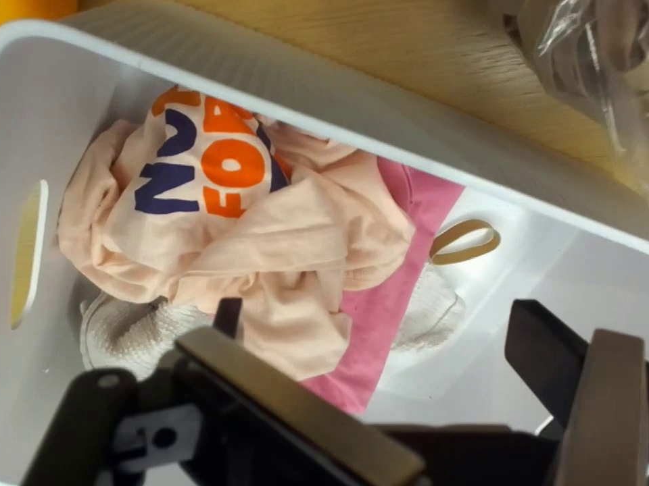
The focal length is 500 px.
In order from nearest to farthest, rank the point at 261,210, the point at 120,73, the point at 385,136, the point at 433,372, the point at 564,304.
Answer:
the point at 385,136
the point at 261,210
the point at 120,73
the point at 564,304
the point at 433,372

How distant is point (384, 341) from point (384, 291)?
0.039 m

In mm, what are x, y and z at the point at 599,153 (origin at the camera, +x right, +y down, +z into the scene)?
(187, -62, 358)

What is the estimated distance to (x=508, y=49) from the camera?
1.035ft

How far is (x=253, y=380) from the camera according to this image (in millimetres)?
97

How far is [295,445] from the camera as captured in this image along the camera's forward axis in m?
0.080

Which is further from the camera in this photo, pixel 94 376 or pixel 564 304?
pixel 564 304

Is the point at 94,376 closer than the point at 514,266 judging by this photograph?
Yes

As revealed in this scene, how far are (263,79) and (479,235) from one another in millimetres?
239

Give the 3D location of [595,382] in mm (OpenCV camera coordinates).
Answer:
(54, 28, 105)

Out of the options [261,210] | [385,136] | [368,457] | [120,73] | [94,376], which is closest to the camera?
[368,457]

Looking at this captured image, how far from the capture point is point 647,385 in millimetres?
111

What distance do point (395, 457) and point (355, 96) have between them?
19.2 centimetres

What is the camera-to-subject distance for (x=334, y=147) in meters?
0.281

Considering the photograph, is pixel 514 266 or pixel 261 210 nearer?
pixel 261 210

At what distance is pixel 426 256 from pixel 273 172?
0.133 meters

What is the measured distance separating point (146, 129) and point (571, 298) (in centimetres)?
31.9

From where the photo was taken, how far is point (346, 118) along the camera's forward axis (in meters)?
0.191

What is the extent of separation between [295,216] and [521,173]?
109 mm

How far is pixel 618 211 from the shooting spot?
24.6 cm

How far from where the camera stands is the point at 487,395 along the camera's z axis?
1.398ft

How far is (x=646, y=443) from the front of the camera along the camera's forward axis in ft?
0.290

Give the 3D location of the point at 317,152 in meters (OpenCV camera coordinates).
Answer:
(-0.004, -0.051, 0.282)
